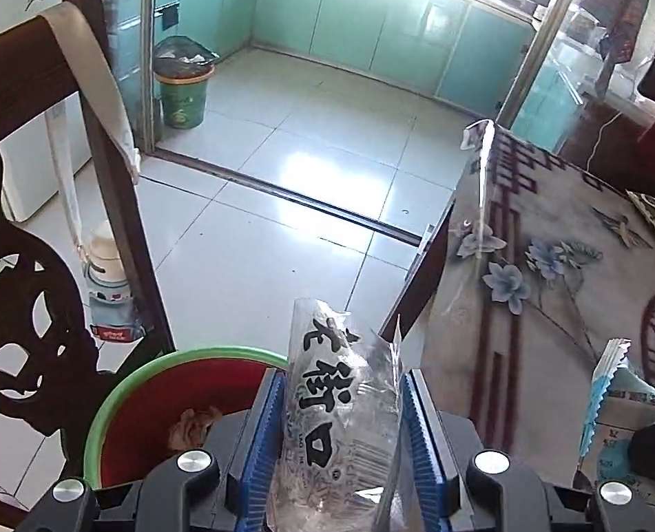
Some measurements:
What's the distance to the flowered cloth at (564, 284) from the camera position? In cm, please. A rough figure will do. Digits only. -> 43
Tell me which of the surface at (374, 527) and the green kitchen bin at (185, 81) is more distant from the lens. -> green kitchen bin at (185, 81)
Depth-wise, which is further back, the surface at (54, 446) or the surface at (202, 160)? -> surface at (202, 160)
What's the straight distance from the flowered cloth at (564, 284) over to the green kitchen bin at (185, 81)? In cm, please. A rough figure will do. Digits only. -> 163
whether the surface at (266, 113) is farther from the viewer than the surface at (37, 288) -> Yep.
